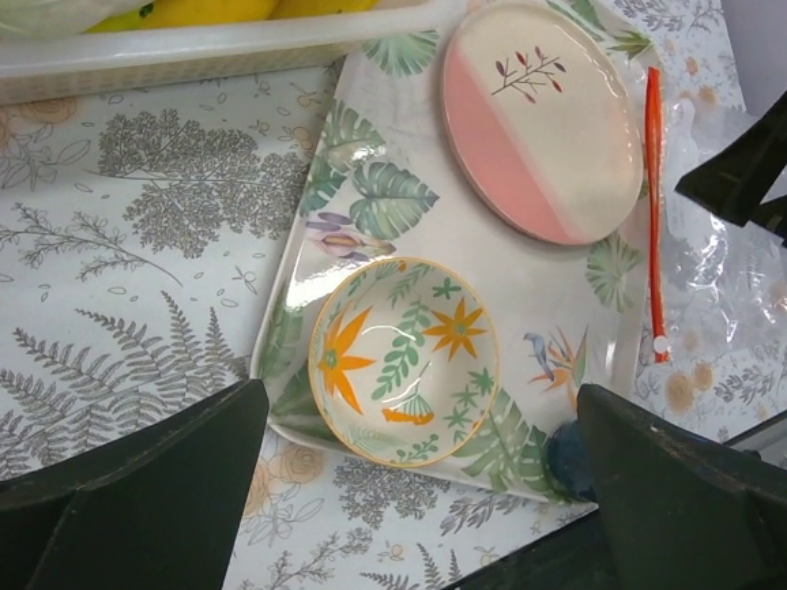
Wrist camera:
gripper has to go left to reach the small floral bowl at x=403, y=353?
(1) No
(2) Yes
2
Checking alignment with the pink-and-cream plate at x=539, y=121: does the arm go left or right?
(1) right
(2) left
1
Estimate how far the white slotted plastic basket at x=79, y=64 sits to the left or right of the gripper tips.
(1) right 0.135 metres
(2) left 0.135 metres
2
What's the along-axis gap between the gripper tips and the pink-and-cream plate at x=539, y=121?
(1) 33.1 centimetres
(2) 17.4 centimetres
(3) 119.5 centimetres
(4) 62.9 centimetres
1
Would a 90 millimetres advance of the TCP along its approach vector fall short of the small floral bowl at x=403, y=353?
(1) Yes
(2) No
1
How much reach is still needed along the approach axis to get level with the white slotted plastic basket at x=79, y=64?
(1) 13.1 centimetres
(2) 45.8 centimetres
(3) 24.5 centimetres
1
